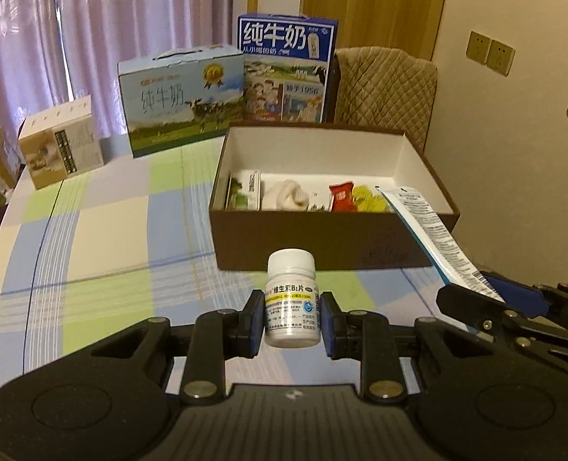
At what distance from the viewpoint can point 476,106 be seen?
80.1 centimetres

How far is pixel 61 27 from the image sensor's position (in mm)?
953

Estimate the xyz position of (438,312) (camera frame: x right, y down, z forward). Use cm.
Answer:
(22.5, 12.2, 41.7)

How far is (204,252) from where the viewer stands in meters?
0.483

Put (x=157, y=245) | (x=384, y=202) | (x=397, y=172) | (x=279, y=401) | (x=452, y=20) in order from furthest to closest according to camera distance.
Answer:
1. (x=452, y=20)
2. (x=397, y=172)
3. (x=384, y=202)
4. (x=157, y=245)
5. (x=279, y=401)

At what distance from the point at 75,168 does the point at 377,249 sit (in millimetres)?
634

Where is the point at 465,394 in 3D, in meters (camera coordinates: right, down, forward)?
(0.038, 0.035, 0.053)

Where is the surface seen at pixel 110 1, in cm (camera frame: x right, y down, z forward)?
(-80.4, -103.4, 100.0)

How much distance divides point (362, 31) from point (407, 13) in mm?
177

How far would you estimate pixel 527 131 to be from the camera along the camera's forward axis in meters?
0.657

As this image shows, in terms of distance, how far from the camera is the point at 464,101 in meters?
0.837

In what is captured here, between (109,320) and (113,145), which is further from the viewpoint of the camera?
(113,145)

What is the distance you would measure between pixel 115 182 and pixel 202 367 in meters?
0.631

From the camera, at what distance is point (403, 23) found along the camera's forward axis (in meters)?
0.768

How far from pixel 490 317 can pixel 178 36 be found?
160.3 cm

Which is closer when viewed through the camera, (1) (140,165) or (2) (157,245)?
(2) (157,245)

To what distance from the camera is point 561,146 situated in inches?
22.32

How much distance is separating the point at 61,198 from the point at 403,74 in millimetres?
978

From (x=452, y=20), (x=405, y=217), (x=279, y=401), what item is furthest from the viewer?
(x=452, y=20)

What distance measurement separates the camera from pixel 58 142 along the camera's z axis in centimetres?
52.3

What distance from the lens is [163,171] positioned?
0.622 meters

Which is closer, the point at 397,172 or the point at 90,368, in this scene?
the point at 90,368

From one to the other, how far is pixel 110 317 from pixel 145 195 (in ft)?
0.867
